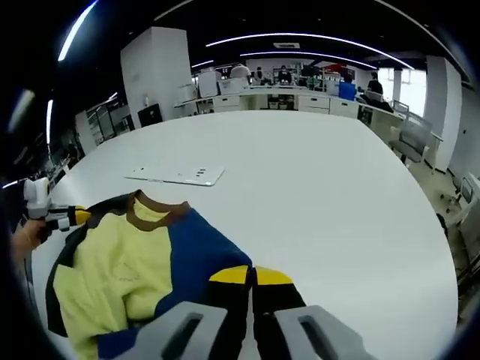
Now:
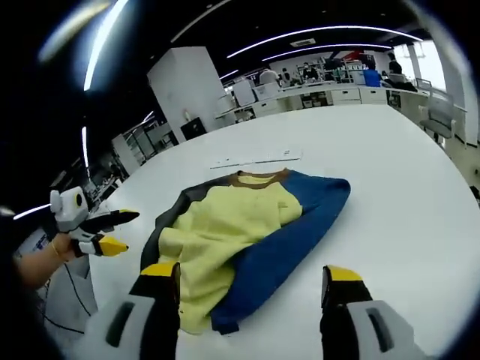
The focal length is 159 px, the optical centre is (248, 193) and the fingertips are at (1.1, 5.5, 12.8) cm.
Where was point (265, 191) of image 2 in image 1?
[148, 238]
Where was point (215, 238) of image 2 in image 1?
[81, 307]
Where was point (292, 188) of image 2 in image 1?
[178, 243]
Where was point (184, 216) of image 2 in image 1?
[81, 247]
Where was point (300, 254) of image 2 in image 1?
out of view
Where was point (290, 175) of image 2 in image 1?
[186, 217]
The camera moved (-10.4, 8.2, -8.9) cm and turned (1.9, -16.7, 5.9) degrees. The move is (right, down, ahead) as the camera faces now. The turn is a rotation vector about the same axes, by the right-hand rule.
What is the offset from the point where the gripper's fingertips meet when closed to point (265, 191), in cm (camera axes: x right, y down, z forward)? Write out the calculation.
In image 1: (148, 238)
Lens distortion: too large to triangulate
Depth ≈ 29.2 cm
Right of the camera = (x - centre x) * depth / focal length = (265 - 248) * 29.2 / 159 = 3.1 cm
Down from the camera = (y - centre y) * depth / focal length = (191 - 193) * 29.2 / 159 = -0.4 cm
From the fingertips = (right, down, depth) - fingertips = (3.1, -0.4, 29.2) - (1.1, 5.5, 12.8) = (2.0, -5.9, 16.4) cm
Between the fingers? no
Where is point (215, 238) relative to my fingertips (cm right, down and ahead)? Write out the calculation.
In image 1: (81, 307)
Lens distortion: too large to triangulate
Depth ≈ 19.1 cm
Right of the camera ≈ -4.2 cm
Down from the camera ≈ 5.7 cm
From the fingertips = (right, down, depth) - fingertips = (-4.2, 5.7, 19.1) - (1.1, 5.5, 12.8) = (-5.3, 0.2, 6.3) cm
Between the fingers? no
